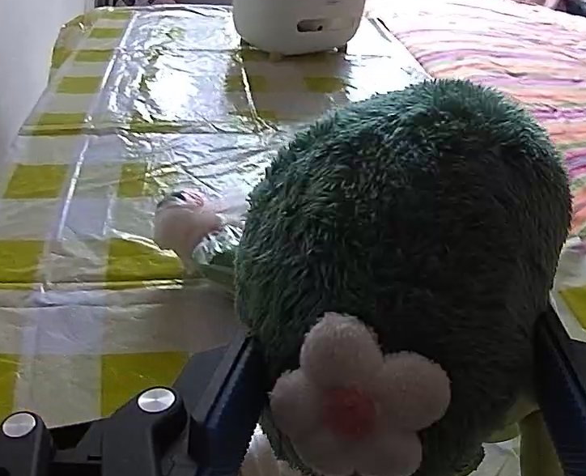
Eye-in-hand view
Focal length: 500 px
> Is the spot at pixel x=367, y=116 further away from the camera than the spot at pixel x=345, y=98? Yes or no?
no
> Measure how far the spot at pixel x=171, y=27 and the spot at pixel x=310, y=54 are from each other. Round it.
approximately 0.26 metres
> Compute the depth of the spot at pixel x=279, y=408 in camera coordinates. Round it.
approximately 0.09 metres
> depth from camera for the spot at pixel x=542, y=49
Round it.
approximately 0.96 metres
